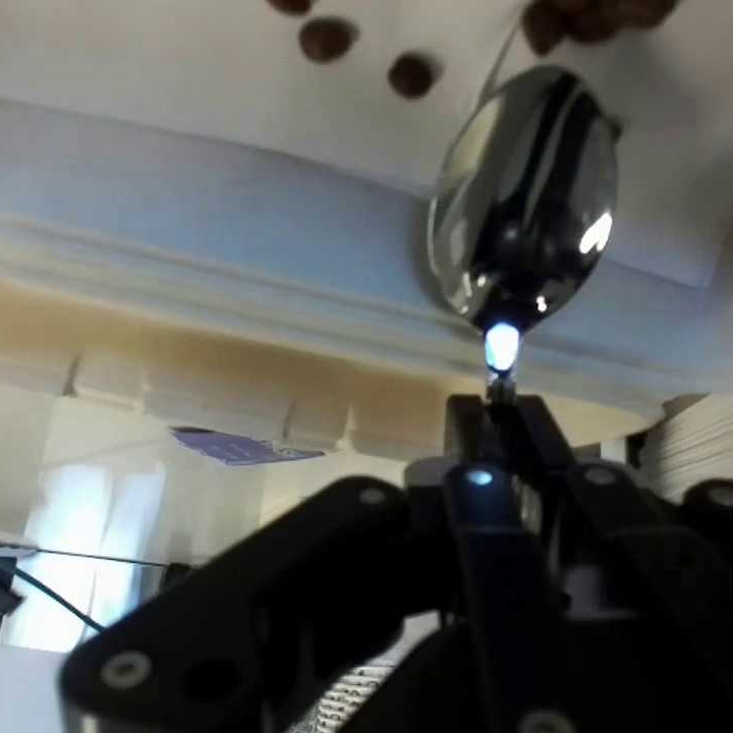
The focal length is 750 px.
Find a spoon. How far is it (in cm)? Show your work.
Location: (525, 193)
Opposite edges: (457, 311), (592, 95)
Apparent span = sqrt((592 - 457)^2 + (311 - 95)^2) = 255 px
Real span: about 4.9 cm
Depth = focal length * real span / apparent span = 750 * 4.9 / 255 = 14.4 cm
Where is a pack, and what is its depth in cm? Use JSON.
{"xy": [151, 168], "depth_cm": 15.4}
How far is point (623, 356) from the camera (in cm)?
17.7
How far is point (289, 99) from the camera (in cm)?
14.7
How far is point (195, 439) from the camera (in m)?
0.43
